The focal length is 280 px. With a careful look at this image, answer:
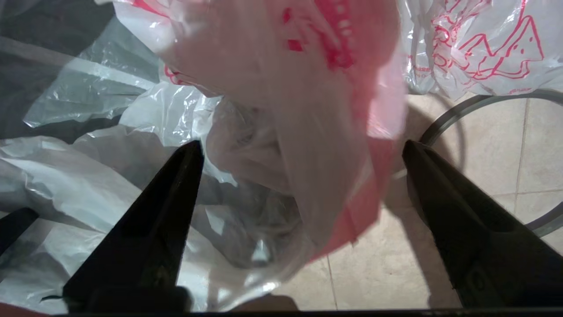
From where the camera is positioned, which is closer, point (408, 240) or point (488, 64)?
point (488, 64)

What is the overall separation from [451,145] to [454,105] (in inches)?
2.36

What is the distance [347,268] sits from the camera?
0.525m

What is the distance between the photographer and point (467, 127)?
0.393 m

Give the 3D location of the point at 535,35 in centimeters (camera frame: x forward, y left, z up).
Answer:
(26.9, -24.2, 11.9)

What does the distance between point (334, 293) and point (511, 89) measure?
1.457 ft

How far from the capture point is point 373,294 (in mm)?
544

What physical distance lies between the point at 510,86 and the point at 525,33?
0.067 metres

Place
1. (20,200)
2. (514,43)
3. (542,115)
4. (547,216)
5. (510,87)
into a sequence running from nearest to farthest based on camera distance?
(20,200), (514,43), (510,87), (542,115), (547,216)

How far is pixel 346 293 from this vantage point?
1.809 feet

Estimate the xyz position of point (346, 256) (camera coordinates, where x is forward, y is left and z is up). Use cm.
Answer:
(51.5, -11.6, -17.4)

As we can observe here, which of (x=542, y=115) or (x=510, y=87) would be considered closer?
(x=510, y=87)

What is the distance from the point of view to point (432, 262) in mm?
496

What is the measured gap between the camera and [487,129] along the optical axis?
0.391 meters

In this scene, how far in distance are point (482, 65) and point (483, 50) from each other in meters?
0.019

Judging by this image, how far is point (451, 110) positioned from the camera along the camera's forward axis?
38.6cm

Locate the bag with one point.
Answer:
[334,145]

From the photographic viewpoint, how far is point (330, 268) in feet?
1.742
